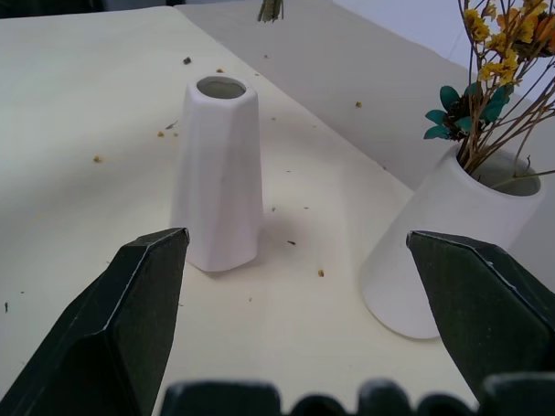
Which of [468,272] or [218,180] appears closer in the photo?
[468,272]

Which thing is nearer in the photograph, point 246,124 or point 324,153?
point 246,124

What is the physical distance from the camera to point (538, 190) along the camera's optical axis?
0.649ft

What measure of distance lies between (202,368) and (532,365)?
21.0cm

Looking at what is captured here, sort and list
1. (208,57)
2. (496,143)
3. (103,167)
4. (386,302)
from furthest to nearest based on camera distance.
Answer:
(208,57) → (103,167) → (386,302) → (496,143)

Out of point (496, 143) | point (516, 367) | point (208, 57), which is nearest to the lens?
point (516, 367)

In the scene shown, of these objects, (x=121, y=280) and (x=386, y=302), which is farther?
(x=386, y=302)

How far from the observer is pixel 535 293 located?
2.59 inches

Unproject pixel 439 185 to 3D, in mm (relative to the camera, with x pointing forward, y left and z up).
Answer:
(216, -97, 14)

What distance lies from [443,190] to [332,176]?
0.653ft

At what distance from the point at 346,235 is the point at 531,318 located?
28.4cm

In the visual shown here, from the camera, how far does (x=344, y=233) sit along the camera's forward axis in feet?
1.14

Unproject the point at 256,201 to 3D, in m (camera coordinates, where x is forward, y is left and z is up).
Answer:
(0.259, 0.015, 0.005)

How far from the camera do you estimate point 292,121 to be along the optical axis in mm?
474

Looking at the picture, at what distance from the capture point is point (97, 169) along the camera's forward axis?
344 millimetres

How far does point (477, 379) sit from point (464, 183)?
148 millimetres

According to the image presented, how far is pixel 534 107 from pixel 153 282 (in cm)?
20.3

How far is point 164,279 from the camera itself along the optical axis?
82 millimetres

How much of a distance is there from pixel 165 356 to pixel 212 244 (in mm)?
179

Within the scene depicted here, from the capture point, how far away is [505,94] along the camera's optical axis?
179 mm

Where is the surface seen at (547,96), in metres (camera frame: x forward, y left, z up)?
(0.174, -0.131, 0.054)

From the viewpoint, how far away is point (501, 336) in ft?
0.23

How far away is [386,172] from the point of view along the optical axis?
433mm
